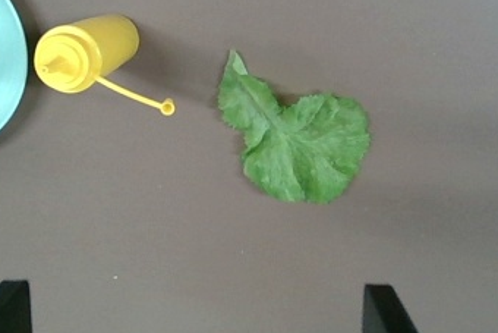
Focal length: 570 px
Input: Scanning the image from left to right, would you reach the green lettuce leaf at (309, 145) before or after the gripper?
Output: after
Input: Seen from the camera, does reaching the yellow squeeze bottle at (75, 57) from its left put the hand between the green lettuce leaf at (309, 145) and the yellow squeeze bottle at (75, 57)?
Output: no
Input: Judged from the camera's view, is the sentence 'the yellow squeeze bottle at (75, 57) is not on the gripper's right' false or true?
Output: true
